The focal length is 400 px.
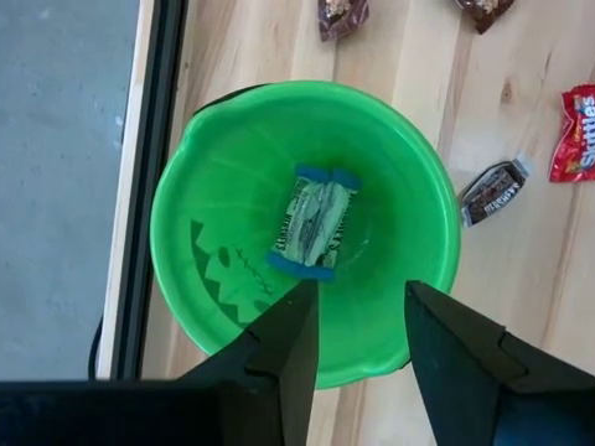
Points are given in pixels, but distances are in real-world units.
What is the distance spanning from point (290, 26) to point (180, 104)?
116 mm

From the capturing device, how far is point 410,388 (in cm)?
34.9

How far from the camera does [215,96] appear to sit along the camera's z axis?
1.157 ft

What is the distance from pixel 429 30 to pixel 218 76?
181mm

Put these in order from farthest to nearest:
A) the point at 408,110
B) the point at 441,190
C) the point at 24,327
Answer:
1. the point at 24,327
2. the point at 408,110
3. the point at 441,190

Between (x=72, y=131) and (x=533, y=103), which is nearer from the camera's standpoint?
(x=533, y=103)

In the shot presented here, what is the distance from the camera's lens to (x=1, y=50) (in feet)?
4.19

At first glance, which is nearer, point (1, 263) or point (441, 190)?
point (441, 190)

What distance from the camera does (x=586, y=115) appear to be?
29.4 centimetres

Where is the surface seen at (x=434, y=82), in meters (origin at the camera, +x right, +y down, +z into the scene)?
(0.114, -0.117, 0.326)

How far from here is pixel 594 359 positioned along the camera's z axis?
325 mm

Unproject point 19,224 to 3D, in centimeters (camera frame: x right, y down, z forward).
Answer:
(-86.9, 0.6, 131.5)

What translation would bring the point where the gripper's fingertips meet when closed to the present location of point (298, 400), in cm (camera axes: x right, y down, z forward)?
(-1.8, 1.1, -3.7)

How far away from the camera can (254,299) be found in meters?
0.29

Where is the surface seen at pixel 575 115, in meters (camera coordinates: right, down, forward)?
(0.218, -0.084, 0.297)

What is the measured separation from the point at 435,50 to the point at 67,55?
1.27 meters

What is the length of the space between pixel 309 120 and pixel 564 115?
0.22m

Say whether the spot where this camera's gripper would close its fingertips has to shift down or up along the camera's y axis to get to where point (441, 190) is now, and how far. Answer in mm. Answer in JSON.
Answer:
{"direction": "up", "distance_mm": 37}

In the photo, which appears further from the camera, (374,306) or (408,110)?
(408,110)

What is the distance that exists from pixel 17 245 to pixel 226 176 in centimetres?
134.2

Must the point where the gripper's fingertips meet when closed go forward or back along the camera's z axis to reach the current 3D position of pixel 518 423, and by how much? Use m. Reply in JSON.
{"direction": "back", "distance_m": 0.056}

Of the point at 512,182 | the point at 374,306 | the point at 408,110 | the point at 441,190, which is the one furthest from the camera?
the point at 408,110

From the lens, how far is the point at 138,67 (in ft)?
1.15

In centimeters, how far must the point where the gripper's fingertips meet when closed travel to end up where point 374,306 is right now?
16.5

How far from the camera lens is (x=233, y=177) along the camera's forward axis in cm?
28.3

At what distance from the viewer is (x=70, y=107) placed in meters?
1.25

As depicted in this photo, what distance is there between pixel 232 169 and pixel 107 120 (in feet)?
3.70
